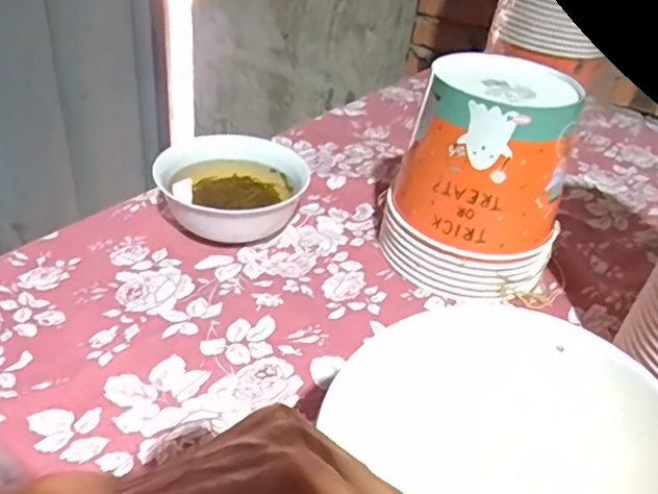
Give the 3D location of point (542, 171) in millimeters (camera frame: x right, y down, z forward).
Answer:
(178, -63, 491)

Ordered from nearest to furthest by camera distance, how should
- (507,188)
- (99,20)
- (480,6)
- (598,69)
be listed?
(507,188)
(598,69)
(480,6)
(99,20)

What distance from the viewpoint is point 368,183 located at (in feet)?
2.278

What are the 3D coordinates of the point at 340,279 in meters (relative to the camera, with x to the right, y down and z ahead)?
(0.011, 0.031, 0.557)

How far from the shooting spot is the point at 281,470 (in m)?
0.173

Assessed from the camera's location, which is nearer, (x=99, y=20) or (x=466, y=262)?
(x=466, y=262)

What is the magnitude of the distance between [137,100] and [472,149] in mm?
1148

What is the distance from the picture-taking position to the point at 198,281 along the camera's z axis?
0.531 metres

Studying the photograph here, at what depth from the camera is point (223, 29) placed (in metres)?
1.299

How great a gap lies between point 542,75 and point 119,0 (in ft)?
3.406

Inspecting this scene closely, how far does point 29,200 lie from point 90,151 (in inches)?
7.04

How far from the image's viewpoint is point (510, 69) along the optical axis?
54.3cm

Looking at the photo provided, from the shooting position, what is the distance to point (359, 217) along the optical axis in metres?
0.646

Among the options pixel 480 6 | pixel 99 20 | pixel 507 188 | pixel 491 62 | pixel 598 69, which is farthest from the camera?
pixel 99 20

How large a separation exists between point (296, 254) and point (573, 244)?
0.307m

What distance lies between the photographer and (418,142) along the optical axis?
1.731 ft

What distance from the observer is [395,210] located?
0.574 m

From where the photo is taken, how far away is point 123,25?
4.277 ft

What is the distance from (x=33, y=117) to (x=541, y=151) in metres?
1.202

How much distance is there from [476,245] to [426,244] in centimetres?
4.6

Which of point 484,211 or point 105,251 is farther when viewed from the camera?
point 105,251

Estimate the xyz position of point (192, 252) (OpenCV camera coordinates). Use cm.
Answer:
(-13.1, 0.5, 56.4)

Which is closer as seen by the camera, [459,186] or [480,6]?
[459,186]
